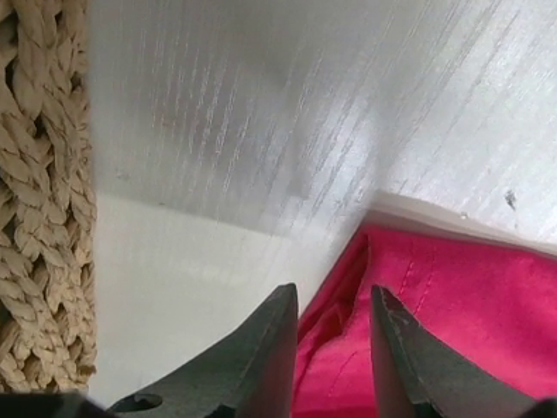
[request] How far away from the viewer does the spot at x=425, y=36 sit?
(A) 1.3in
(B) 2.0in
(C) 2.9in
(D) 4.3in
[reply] (D) 4.3in
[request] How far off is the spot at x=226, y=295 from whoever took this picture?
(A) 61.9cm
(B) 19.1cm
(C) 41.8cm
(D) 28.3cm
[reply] (B) 19.1cm
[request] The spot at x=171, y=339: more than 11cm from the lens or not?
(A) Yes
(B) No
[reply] (A) Yes
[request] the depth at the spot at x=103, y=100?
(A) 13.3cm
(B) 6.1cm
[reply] (A) 13.3cm
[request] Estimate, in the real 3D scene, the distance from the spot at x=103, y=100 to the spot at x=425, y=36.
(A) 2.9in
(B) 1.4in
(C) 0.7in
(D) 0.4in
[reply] (A) 2.9in
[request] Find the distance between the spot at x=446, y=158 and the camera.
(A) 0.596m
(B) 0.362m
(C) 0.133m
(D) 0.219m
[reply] (C) 0.133m
